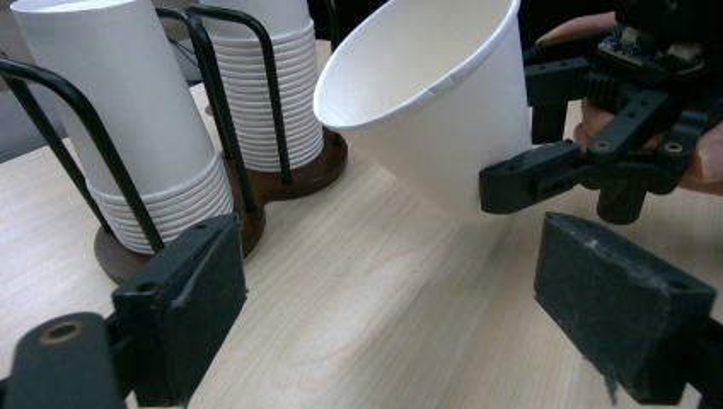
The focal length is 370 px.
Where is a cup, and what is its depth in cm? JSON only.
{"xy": [420, 97], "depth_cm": 11.7}
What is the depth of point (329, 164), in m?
0.294
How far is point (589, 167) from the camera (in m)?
0.146
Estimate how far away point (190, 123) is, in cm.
19.8
